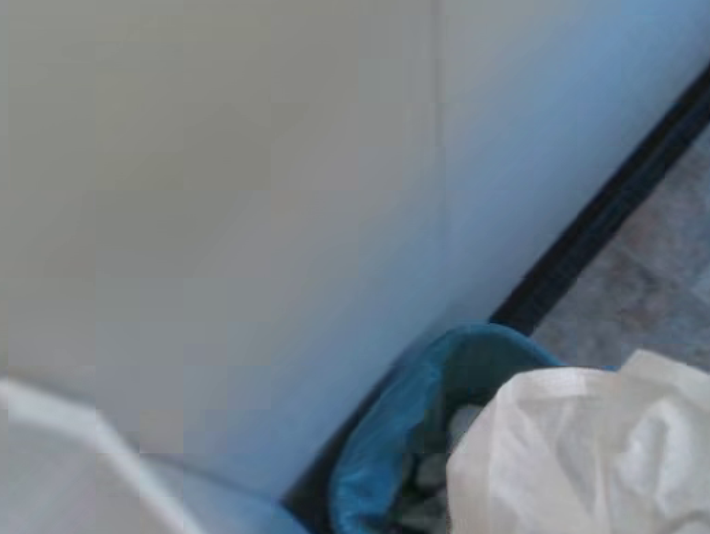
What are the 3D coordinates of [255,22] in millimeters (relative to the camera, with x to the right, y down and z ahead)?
(-41, -102, 342)

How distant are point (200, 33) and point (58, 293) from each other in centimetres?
12.2

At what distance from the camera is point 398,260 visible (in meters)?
0.651

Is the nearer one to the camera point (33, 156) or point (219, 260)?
point (33, 156)

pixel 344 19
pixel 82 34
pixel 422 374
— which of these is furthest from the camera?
pixel 422 374

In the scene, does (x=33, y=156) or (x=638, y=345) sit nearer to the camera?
(x=33, y=156)

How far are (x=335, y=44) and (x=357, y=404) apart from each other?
0.465 metres

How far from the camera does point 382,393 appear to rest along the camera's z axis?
83.6cm

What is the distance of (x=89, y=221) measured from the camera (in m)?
0.334

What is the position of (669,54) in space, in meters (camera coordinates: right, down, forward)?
(0.371, -0.251, 0.966)

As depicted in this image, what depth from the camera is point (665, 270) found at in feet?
3.816

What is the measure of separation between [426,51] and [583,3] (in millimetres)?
221

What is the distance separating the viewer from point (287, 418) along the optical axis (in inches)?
25.86

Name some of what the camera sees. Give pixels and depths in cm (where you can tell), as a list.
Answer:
- tissue [605, 477]
- trash bin [379, 468]: 81.1 cm

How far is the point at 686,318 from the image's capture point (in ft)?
3.727

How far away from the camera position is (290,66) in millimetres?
380

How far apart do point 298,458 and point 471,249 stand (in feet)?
0.844

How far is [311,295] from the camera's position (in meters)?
0.553
